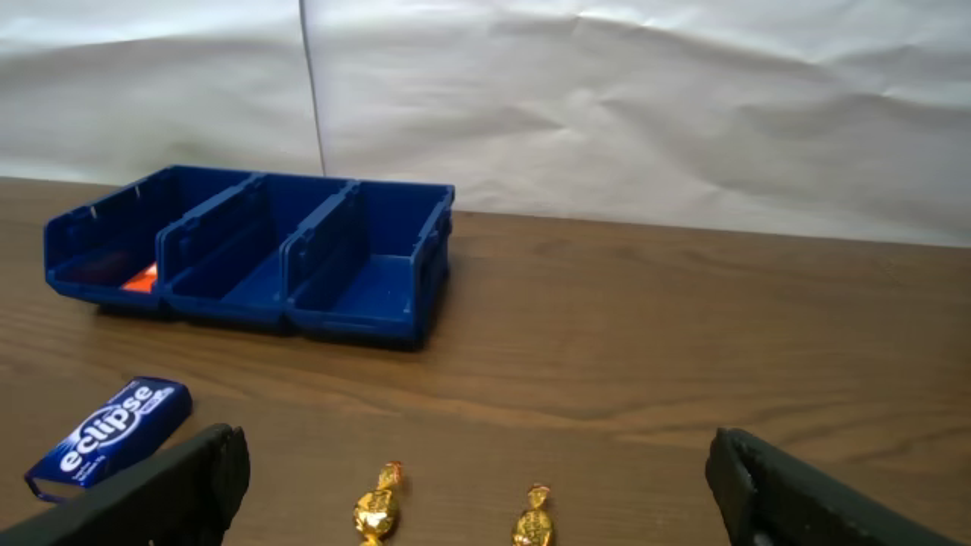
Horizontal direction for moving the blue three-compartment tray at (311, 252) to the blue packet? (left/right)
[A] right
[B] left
B
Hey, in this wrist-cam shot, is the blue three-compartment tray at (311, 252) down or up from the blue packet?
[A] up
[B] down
A
